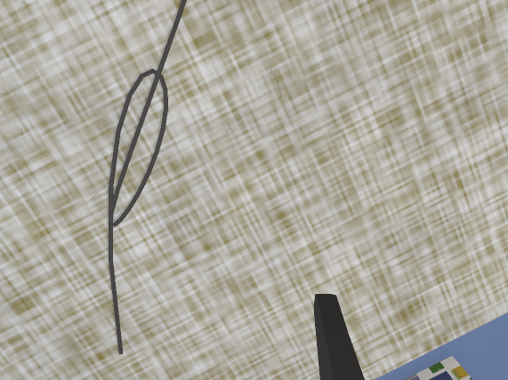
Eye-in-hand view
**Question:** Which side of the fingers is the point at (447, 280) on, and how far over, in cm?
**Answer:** My estimate is 19.8 cm right.

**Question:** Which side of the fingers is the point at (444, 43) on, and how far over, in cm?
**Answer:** My estimate is 17.2 cm right.

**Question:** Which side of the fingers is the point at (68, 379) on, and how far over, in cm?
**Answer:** My estimate is 12.5 cm left.

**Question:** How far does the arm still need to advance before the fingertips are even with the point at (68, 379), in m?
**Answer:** Around 0.167 m forward.

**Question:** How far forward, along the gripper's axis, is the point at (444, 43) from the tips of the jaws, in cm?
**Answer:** 29.8 cm more.

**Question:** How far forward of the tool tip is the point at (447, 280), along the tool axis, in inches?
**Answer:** 9.2 in in the pointing direction.

